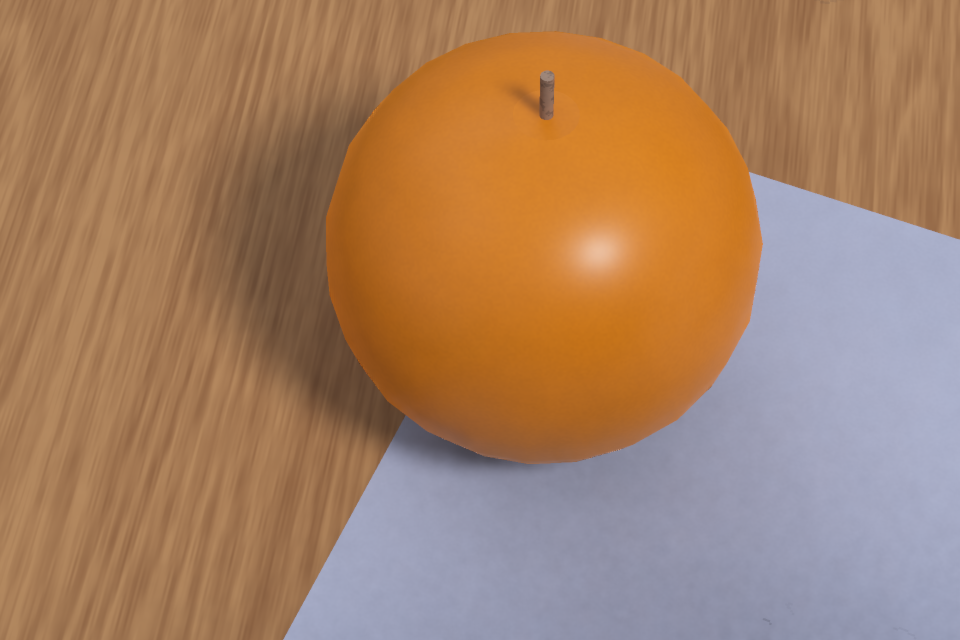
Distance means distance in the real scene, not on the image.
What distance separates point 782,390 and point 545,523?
58 mm

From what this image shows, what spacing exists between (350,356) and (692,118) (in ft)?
0.312

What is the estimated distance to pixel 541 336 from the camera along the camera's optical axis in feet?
1.296

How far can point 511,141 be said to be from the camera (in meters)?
0.399

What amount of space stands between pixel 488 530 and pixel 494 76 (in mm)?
90

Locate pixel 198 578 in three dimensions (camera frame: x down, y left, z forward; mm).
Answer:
(50, 54, 434)

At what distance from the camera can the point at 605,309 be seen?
39.4 cm

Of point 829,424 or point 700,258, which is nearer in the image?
point 700,258

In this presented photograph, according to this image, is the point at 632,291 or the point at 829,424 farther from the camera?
the point at 829,424

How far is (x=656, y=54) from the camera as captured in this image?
0.514m

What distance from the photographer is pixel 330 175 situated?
0.493 metres

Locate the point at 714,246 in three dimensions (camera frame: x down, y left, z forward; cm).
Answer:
(-1.3, -4.2, 40.4)

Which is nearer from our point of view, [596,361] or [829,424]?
[596,361]

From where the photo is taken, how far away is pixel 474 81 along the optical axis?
0.409 m

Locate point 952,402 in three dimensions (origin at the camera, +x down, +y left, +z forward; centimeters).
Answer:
(1.7, -9.5, 45.7)

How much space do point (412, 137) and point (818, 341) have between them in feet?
0.354

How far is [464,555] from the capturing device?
1.432 feet

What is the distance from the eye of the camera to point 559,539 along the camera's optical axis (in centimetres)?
43.9

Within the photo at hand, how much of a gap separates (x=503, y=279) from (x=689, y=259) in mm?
34

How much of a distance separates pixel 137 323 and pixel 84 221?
30 millimetres

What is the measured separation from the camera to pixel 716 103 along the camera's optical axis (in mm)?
505
